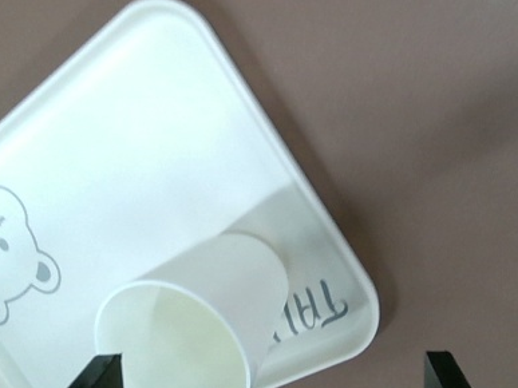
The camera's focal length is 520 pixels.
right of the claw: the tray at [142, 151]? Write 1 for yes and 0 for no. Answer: 0
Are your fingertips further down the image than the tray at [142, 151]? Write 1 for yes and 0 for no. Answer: 1
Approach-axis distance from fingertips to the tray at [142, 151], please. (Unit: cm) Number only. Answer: 14
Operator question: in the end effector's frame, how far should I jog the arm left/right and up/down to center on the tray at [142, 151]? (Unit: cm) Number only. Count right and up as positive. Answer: [-8, 6]
